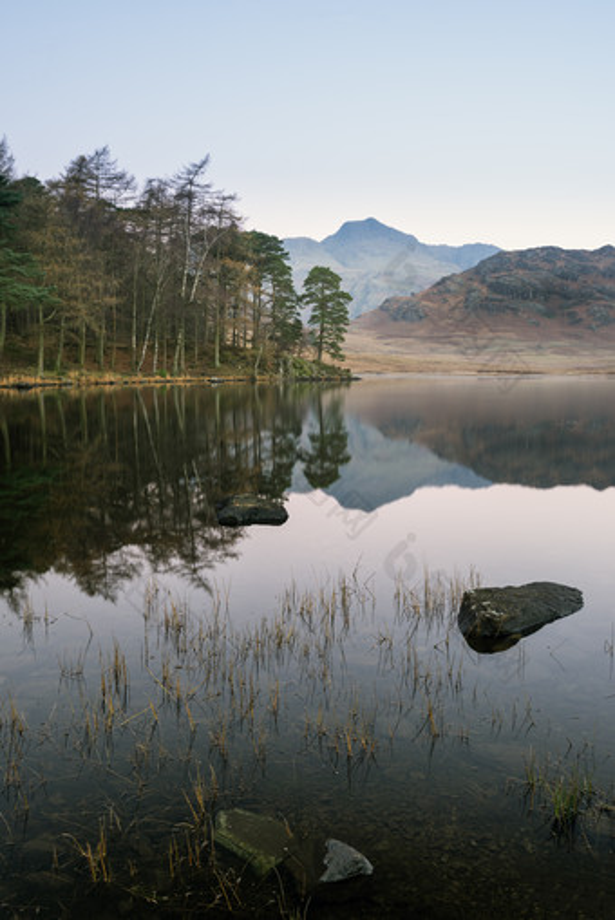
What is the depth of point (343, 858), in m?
4.47
